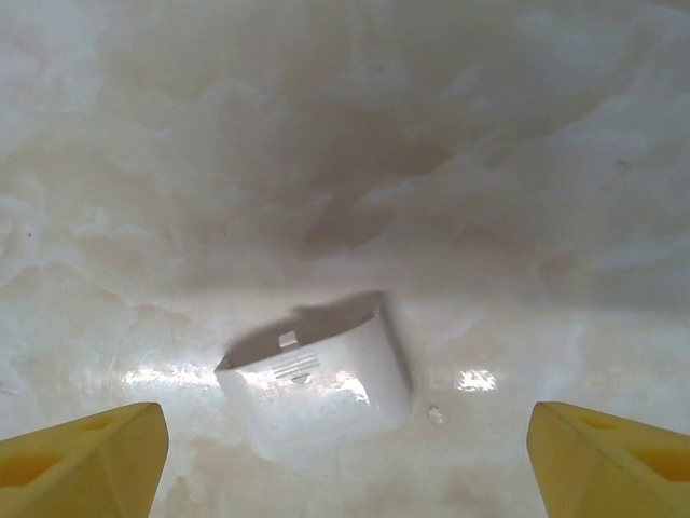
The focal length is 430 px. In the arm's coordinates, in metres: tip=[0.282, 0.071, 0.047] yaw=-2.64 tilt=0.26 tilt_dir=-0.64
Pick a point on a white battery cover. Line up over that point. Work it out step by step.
White battery cover: at (318, 383)
Going straight down, the gripper lands at: (358, 368)
Offset right in the image: about -0.011 m
Offset up in the image: about -0.006 m
Image right, in the arm's axes = (cos(yaw), sin(yaw)) = (cos(-2.64), sin(-2.64)) = (-0.877, -0.481)
Image up, in the arm's axes = (-sin(yaw), cos(yaw)) = (0.481, -0.877)
Move = offset right * image right + offset up * image up = -0.011 * (-0.877, -0.481) + (-0.006) * (0.481, -0.877) = (0.007, 0.011) m
Target = tip + move = (0.282, 0.071) + (0.007, 0.011) = (0.289, 0.082) m
Distance to move = sqrt(0.007^2 + 0.011^2) = 0.013 m
Lined up before the move (within 0.02 m)? 0.013 < 0.02, so yes
